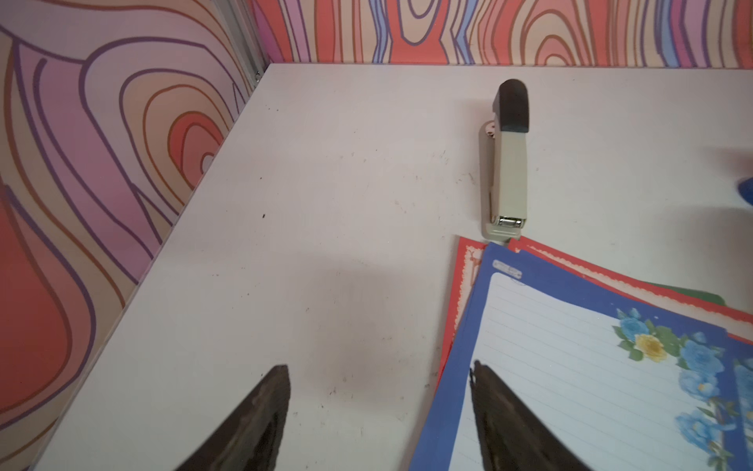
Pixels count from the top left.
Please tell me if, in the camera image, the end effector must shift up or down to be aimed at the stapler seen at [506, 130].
up

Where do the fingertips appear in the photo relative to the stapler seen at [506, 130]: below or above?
below

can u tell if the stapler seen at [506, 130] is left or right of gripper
right

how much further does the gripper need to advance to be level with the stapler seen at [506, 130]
around 19.9 cm

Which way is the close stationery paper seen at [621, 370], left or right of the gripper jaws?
right

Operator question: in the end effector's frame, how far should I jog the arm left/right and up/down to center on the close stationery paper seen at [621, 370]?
17.1 cm right and 7.7 cm down

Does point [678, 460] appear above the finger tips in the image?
no

